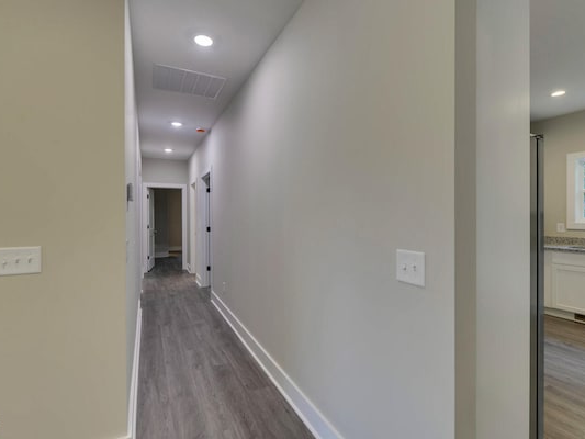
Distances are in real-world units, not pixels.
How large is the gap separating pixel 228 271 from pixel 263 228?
1.31 m

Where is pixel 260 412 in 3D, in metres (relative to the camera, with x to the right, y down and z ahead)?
(-0.22, 1.32, 1.95)

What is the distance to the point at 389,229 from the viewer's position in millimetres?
1252

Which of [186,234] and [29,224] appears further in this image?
[186,234]

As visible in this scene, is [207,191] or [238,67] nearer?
[238,67]

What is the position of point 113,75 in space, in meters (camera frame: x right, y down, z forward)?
(-0.96, -0.77, 1.50)

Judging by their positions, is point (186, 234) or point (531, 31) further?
point (186, 234)

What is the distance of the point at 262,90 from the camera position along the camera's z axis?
259 centimetres

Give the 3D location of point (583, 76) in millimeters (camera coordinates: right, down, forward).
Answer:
(2912, -1437, 2952)

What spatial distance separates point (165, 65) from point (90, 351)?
245 centimetres

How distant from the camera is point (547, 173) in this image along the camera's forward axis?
4244mm

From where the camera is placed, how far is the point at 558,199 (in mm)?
4152

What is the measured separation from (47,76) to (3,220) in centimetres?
73

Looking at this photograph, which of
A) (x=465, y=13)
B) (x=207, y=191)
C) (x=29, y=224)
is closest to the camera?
(x=465, y=13)

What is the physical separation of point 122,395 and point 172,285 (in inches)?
165

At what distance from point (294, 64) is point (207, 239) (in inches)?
151

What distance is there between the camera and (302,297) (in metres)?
1.96

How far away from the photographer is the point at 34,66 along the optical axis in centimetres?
135

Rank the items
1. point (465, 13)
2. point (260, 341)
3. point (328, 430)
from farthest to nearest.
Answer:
point (260, 341) → point (328, 430) → point (465, 13)

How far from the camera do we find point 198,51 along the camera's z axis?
2.44 meters

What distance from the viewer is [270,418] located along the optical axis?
1.89 metres

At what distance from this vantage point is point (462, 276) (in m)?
1.02

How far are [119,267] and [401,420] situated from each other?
1544 mm
